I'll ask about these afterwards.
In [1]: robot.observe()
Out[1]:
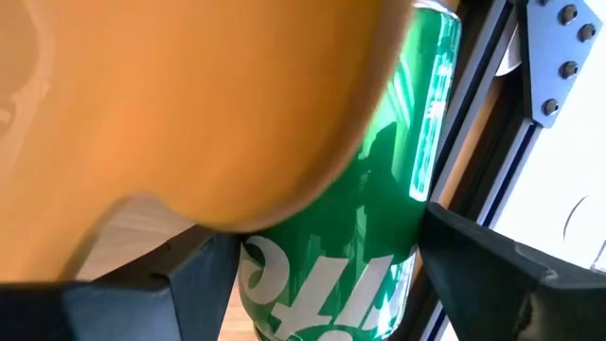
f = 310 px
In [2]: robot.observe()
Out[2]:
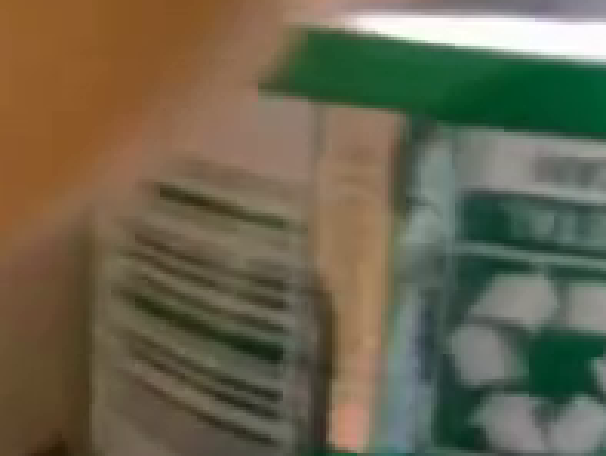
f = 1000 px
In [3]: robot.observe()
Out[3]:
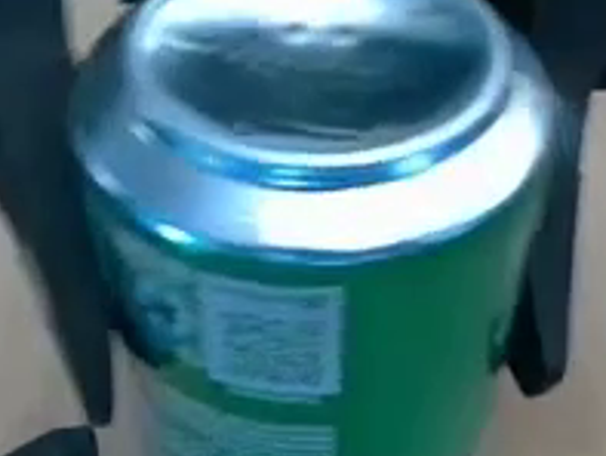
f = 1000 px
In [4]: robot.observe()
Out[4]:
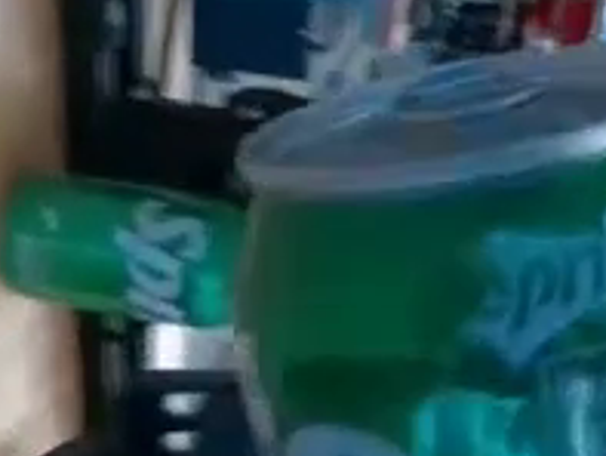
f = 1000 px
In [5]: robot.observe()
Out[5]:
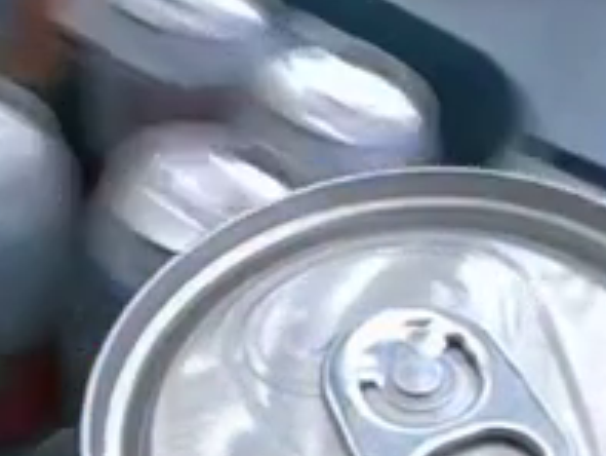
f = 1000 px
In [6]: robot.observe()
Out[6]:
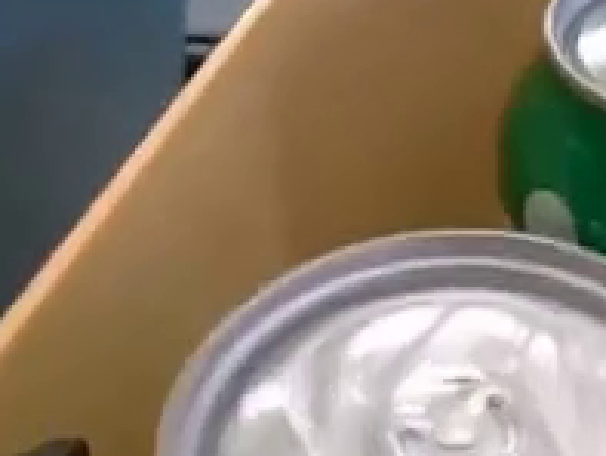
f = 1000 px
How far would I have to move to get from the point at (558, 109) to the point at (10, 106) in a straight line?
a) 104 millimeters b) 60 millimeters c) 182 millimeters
a

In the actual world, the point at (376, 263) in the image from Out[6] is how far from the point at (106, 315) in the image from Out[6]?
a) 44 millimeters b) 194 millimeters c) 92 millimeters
a

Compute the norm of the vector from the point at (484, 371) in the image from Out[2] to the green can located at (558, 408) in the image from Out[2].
5 millimeters.

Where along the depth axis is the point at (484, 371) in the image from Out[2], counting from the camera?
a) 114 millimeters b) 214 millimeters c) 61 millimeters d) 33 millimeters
c

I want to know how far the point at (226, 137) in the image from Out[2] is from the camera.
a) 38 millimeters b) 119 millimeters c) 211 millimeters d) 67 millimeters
d

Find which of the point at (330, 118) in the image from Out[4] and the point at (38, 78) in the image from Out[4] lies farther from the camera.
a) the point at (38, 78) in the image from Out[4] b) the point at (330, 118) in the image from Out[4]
a

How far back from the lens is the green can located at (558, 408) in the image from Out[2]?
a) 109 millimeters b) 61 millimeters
b

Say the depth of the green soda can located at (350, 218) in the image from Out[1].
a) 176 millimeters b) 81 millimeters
b

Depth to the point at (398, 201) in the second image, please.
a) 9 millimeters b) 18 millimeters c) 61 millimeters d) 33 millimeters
c

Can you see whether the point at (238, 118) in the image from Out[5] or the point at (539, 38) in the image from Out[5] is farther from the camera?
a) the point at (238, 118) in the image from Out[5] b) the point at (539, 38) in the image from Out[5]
b

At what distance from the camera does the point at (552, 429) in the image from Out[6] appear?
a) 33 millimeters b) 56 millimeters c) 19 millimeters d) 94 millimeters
d

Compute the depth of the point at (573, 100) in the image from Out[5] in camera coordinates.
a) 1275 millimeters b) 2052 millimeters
b

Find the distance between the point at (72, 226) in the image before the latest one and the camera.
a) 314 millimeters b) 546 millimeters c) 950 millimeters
a

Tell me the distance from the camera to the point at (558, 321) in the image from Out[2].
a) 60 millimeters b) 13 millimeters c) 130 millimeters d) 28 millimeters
a

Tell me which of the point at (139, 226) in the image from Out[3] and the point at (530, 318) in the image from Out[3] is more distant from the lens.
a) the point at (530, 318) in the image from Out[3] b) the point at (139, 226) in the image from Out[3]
a

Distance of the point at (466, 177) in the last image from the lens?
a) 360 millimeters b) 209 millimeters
b

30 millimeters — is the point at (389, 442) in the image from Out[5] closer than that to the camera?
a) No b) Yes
a

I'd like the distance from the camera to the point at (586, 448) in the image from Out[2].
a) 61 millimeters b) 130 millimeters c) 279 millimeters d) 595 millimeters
a

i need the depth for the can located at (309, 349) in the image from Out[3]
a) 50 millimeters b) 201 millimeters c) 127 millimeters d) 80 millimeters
c

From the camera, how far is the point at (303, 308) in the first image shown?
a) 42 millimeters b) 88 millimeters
b

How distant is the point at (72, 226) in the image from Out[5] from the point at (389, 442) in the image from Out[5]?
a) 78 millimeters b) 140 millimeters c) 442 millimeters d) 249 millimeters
d

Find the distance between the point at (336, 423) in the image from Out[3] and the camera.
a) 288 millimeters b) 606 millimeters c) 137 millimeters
c

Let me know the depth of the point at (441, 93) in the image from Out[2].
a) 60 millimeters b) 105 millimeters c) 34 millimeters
a

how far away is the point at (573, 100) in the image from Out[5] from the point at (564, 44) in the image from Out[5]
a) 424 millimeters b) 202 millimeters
b

